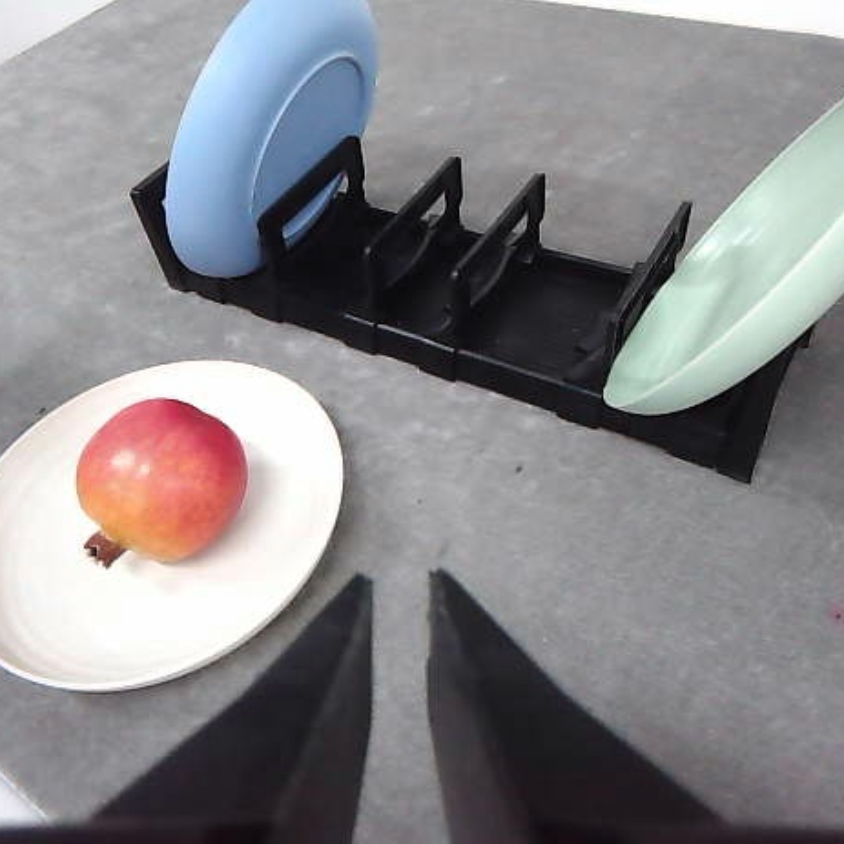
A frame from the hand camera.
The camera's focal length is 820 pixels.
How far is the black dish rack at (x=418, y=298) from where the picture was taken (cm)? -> Approximately 52.4 centimeters.
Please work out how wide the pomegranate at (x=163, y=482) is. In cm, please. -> 8.0 centimeters
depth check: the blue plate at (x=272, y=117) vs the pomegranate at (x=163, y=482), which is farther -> Probably the blue plate.
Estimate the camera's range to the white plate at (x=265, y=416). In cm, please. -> Looks like 47.2 centimeters.
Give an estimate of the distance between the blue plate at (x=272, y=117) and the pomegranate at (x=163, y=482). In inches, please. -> The distance is about 8.1 inches.
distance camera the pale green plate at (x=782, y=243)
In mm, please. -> Somewhere near 430 millimeters.
